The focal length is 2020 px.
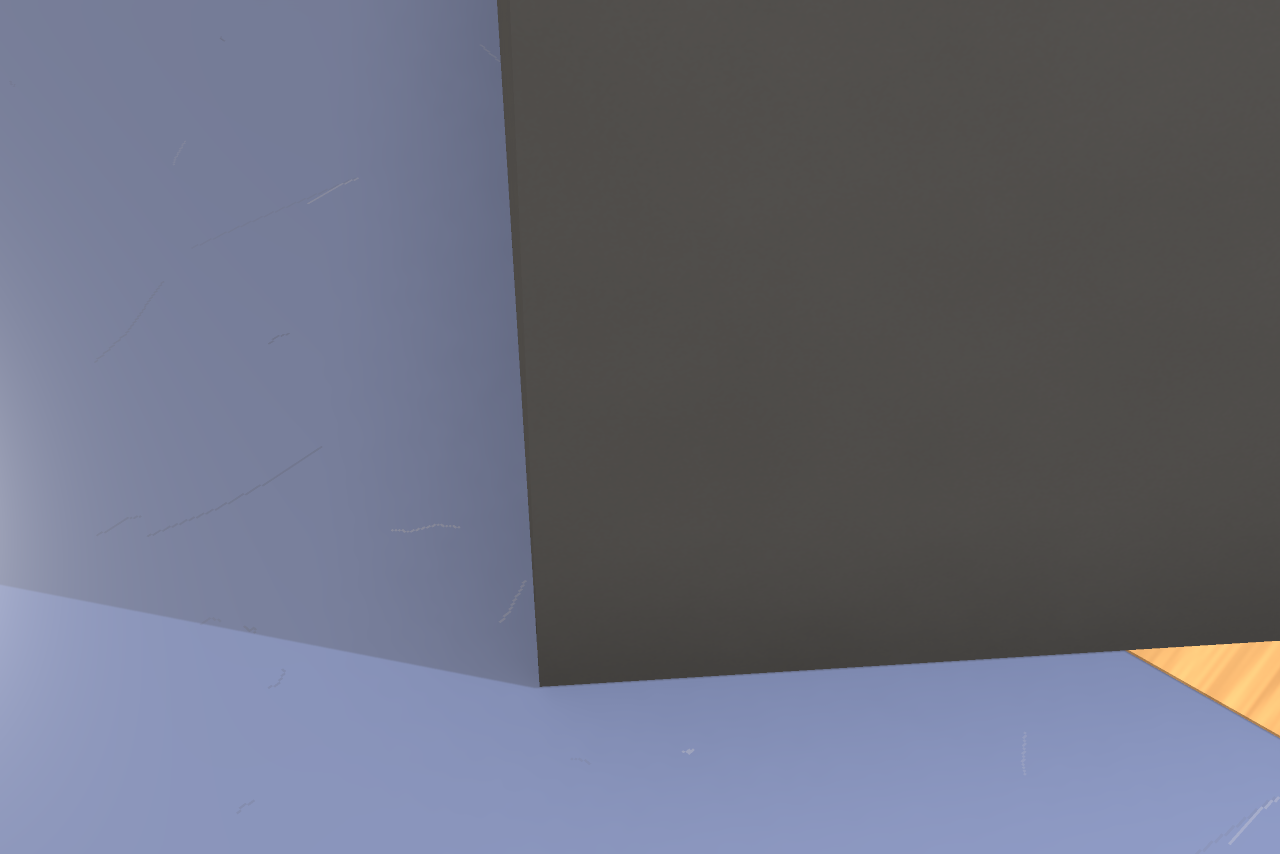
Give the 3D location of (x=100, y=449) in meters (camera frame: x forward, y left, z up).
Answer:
(0.384, 0.103, -0.004)

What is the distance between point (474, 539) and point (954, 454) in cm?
9.9

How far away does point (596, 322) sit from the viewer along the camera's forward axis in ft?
0.940

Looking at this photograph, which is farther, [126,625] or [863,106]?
[126,625]

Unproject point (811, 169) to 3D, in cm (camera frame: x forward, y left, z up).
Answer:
(27.0, -2.3, 3.4)

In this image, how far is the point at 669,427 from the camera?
30.3 cm

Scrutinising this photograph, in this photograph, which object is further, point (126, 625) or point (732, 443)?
point (126, 625)

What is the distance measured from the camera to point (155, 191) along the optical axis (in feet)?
1.441

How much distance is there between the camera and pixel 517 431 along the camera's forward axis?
1.275ft

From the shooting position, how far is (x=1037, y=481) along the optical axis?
1.045ft

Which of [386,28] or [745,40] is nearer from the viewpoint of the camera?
[745,40]

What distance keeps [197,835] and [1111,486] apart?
0.512 feet

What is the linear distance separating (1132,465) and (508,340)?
0.456 feet

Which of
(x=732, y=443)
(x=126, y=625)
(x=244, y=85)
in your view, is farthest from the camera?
(x=244, y=85)

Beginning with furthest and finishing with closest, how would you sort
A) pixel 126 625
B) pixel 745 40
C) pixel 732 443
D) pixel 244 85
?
pixel 244 85
pixel 126 625
pixel 732 443
pixel 745 40

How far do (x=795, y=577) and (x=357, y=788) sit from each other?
0.080 meters

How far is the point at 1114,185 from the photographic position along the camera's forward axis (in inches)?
10.89

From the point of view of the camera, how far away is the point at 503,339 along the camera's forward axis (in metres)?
0.407

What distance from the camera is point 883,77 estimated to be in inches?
10.25

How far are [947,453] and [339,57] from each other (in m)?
0.221

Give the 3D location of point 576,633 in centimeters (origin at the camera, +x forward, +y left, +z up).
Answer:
(33.6, 1.1, -3.4)

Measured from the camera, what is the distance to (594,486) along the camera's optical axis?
1.019 ft

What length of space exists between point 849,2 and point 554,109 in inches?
1.57
